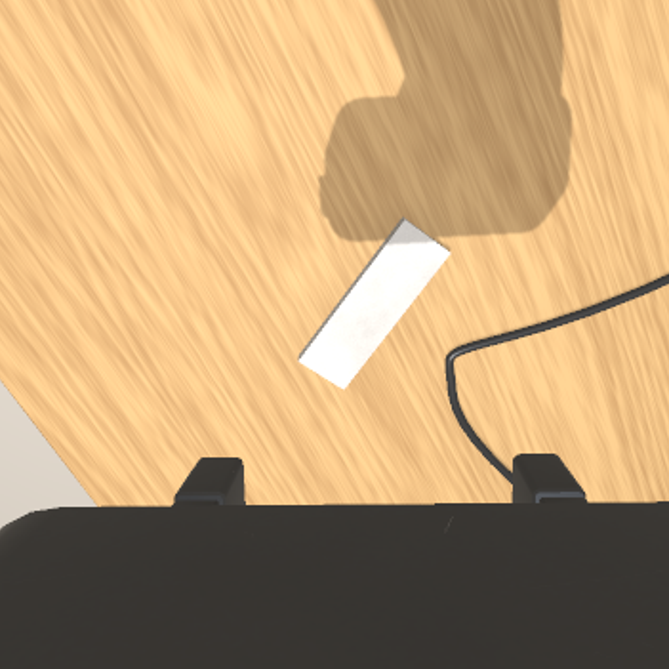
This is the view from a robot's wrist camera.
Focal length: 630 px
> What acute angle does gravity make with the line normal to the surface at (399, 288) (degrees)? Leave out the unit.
0
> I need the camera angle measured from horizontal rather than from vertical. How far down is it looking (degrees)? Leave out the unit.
68
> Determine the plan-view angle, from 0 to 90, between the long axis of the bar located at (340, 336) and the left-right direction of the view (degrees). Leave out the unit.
54
